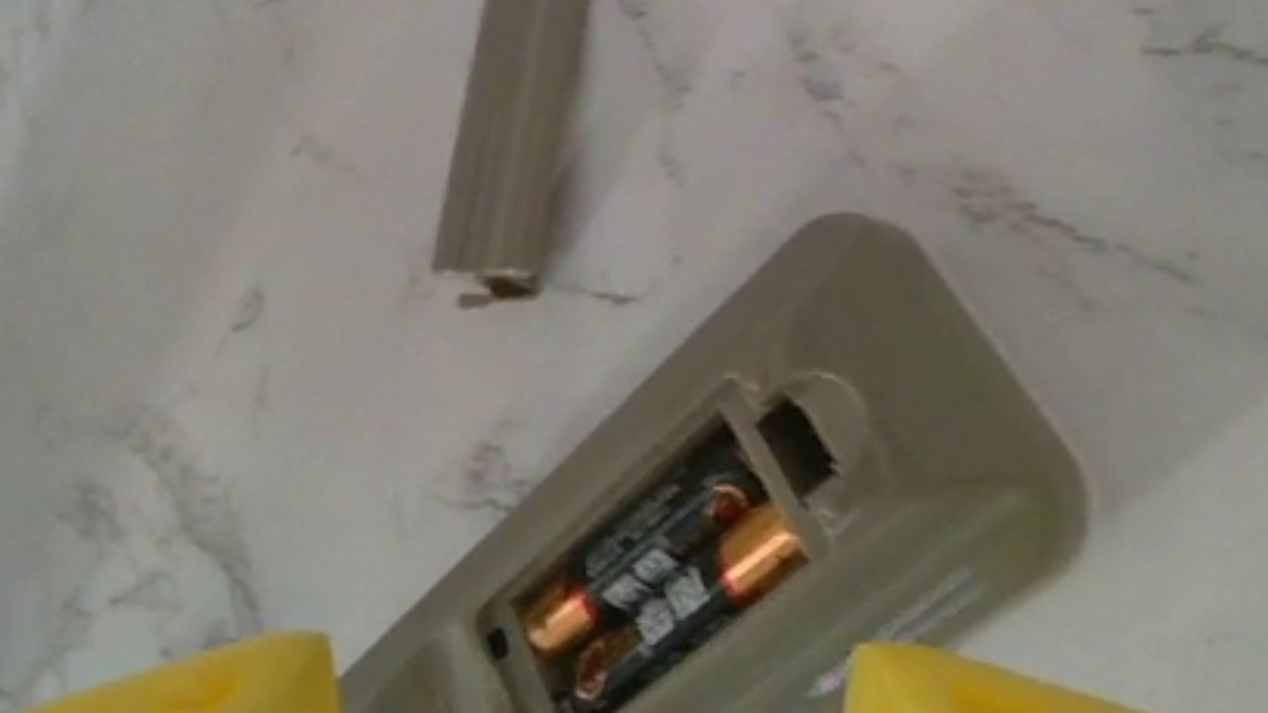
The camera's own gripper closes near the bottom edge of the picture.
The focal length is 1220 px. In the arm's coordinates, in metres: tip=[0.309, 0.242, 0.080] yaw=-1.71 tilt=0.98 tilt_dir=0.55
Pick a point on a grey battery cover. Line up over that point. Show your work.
Grey battery cover: pixel (516, 125)
Going straight down, the gripper lands at: (999, 651)
Error right in the picture ≈ -0.073 m
Error up in the picture ≈ 0.079 m
Picture right, in the arm's axes = (cos(yaw), sin(yaw)) = (cos(-1.71), sin(-1.71)) = (-0.139, -0.990)
Picture up, in the arm's axes = (-sin(yaw), cos(yaw)) = (0.990, -0.139)
Move = error right * picture right + error up * picture up = -0.073 * (-0.139, -0.990) + 0.079 * (0.990, -0.139) = (0.088, 0.061) m
Goal = tip + move = (0.309, 0.242) + (0.088, 0.061) = (0.397, 0.303) m
Distance to move = sqrt(0.088^2 + 0.061^2) = 0.107 m
Lined up to begin with (within 0.02 m)? 0.107 >= 0.02, so no
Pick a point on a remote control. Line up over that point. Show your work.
Remote control: pixel (928, 404)
Going straight down, the gripper lands at: (999, 651)
Error right in the picture ≈ 0.002 m
Error up in the picture ≈ 0.026 m
Picture right, in the arm's axes = (cos(yaw), sin(yaw)) = (cos(-1.71), sin(-1.71)) = (-0.139, -0.990)
Picture up, in the arm's axes = (-sin(yaw), cos(yaw)) = (0.990, -0.139)
Move = error right * picture right + error up * picture up = 0.002 * (-0.139, -0.990) + 0.026 * (0.990, -0.139) = (0.025, -0.006) m
Goal = tip + move = (0.309, 0.242) + (0.025, -0.006) = (0.334, 0.236) m
Distance to move = sqrt(0.025^2 + (-0.006)^2) = 0.026 m
Lined up to begin with (within 0.02 m)? 0.026 >= 0.02, so no
